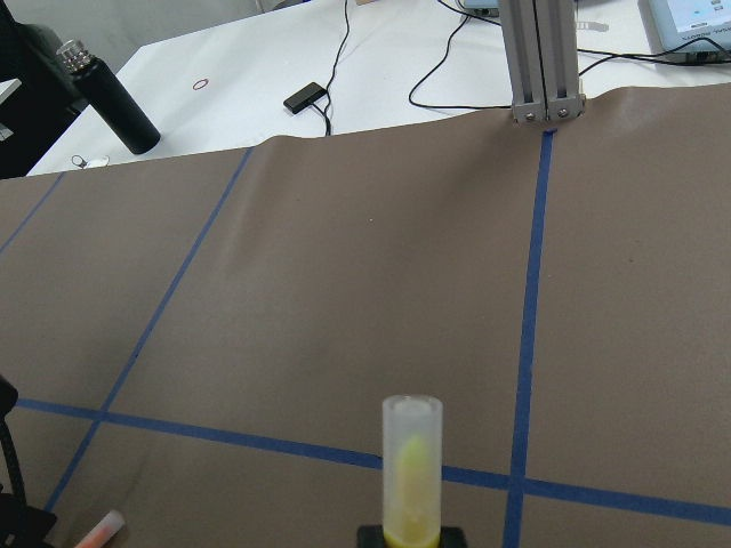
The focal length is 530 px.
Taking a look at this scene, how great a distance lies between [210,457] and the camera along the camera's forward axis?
17.58 inches

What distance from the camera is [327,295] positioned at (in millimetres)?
513

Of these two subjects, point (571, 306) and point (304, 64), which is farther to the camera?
point (304, 64)

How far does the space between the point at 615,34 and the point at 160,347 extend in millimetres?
755

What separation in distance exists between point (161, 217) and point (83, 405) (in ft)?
0.887

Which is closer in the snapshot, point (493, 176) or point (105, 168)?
point (493, 176)

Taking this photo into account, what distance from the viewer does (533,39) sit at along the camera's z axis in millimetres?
484

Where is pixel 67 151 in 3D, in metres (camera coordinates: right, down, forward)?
(-0.689, -0.280, 1.217)

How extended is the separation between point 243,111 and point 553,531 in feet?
3.087

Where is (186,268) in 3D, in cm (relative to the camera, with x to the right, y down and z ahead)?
(-21.0, -0.4, 61.9)

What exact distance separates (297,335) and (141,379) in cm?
17.5

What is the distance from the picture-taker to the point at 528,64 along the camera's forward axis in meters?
0.506

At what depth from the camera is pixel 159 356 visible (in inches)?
21.45

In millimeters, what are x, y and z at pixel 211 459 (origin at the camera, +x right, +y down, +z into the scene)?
(-130, 158, 445)

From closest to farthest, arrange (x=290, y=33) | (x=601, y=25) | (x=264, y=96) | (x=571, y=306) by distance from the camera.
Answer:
(x=571, y=306) → (x=601, y=25) → (x=264, y=96) → (x=290, y=33)

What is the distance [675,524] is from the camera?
0.303 m

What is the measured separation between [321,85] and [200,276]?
21.69 inches

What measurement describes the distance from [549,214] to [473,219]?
0.069 m

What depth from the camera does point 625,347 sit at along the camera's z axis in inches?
14.86

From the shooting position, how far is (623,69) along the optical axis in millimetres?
721

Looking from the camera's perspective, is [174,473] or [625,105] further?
[625,105]

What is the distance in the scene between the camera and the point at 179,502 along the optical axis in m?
0.430

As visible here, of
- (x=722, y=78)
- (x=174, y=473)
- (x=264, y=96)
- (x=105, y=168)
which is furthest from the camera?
(x=264, y=96)
